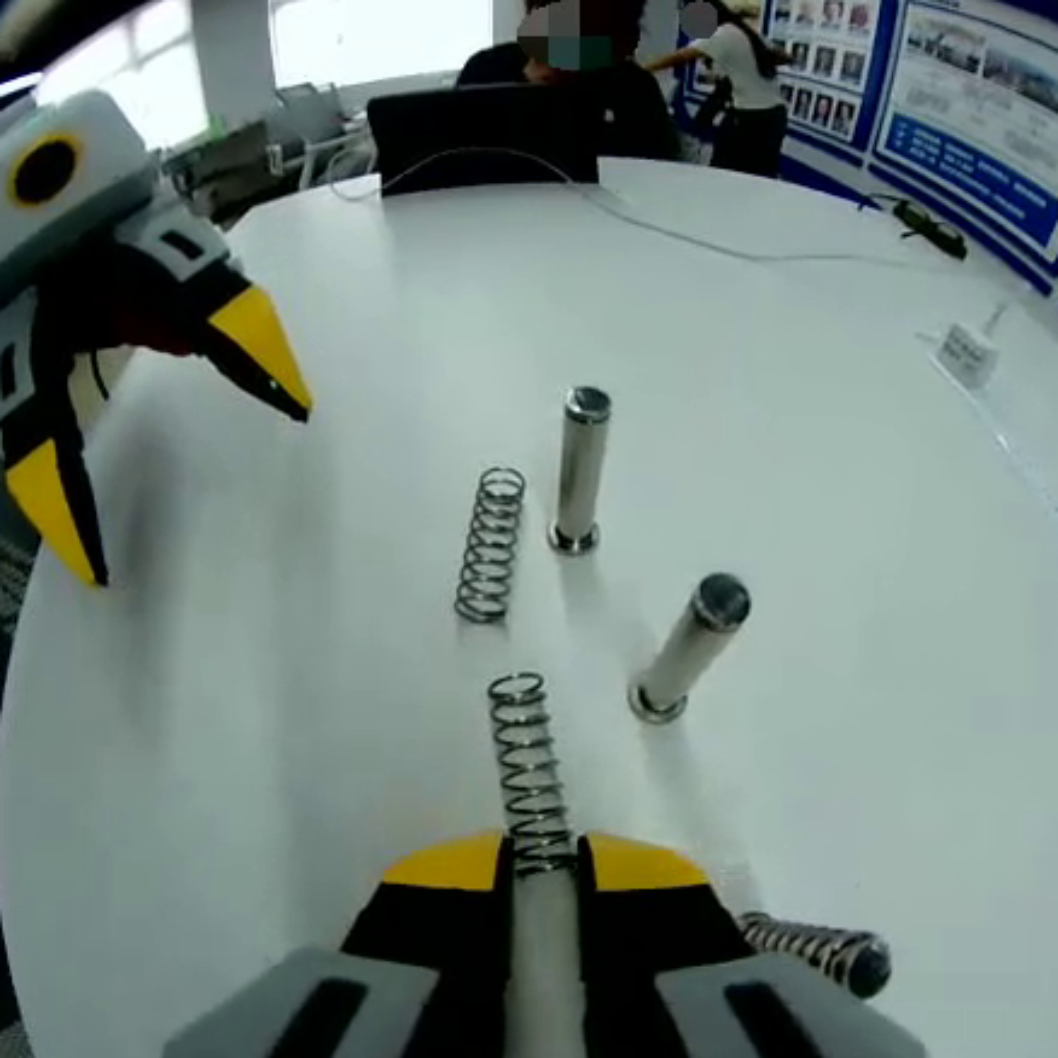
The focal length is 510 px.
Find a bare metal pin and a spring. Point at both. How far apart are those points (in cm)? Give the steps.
Bare metal pin: at (573, 532), depth ≈ 15.7 cm
Spring: at (520, 713), depth ≈ 13.8 cm
Difference across the image ≈ 5.4 cm
Depth difference = 15.7 - 13.8 = 1.9 cm
Distance = √(difference across the image² + depth difference²) = √(5.4² + 1.9²) = 5.7 cm
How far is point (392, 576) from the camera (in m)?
0.159
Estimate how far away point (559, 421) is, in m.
0.197
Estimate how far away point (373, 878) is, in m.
0.114
